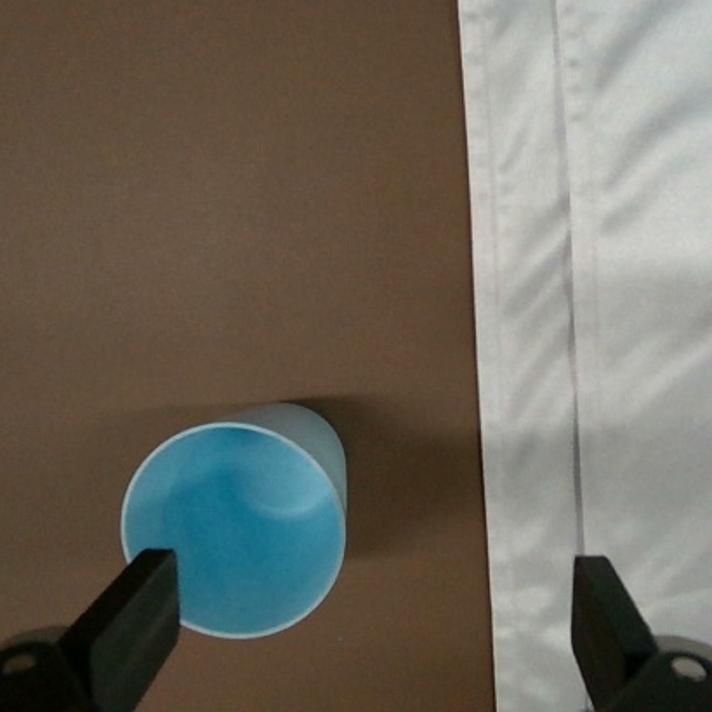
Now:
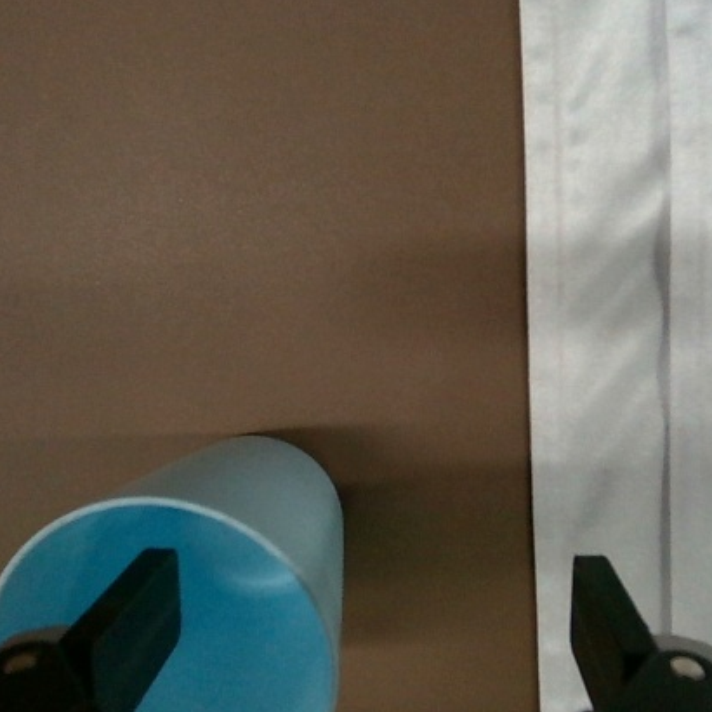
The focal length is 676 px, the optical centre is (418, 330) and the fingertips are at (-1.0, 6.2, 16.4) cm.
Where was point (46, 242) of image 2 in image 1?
[131, 266]
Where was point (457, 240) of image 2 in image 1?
[424, 262]
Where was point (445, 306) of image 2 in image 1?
[417, 309]
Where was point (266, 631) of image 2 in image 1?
[290, 539]
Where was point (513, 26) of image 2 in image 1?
[460, 114]
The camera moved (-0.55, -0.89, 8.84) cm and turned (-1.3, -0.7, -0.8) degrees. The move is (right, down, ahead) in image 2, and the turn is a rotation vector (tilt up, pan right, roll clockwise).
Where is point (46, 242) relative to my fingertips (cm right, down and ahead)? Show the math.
Match in image 1: (131, 266)
Lens distortion: small
Corrected for the turn = (131, 266) rotated by (1.3, 0.7, 0.8) degrees = (141, 247)
Parallax in x = 141 − 46 = 95 px
Pixels from centre = 141 − 418 = -277 px
Depth = (focal length × move right − pixels from centre × move ahead) / parallax = (676 × (-0.55) − (-277) × 8.84) / 95 = (-371.8 − (-2448.68)) / 95 = 2076.88 / 95 = 21.9 cm
Right of the camera ≈ -12.2 cm
Down from the camera ≈ -2.9 cm
From the fingertips = (right, down, depth) − fingertips = (-12.2, -2.9, 21.9) − (-1.0, 6.2, 16.4) = (-11.2, -9.1, 5.5) cm
Between the fingers? no
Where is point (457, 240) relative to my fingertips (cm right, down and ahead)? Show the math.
Match in image 1: (424, 262)
Lens distortion: small
Corrected for the turn = (424, 262) rotated by (1.3, 0.7, 0.8) degrees = (433, 247)
Parallax in x = 433 − 457 = -24 px
Pixels from centre = 433 − 418 = 15 px
Depth = (focal length × move right − pixels from centre × move ahead) / parallax = (676 × (-0.55) − 15 × 8.84) / (-24) = (-371.8 − 132.6) / (-24) = -504.4 / (-24) = 21.0 cm
Right of the camera = (x − centre x) × depth / focal length = (457 − 418) × 21.0 / 676 = 1.2 cm
Down from the camera = (y − centre y) × depth / focal length = (240 − 330) × 21.0 / 676 = -2.8 cm
From the fingertips = (right, down, depth) − fingertips = (1.2, -2.8, 21.0) − (-1.0, 6.2, 16.4) = (2.2, -9.0, 4.6) cm
Between the fingers? no
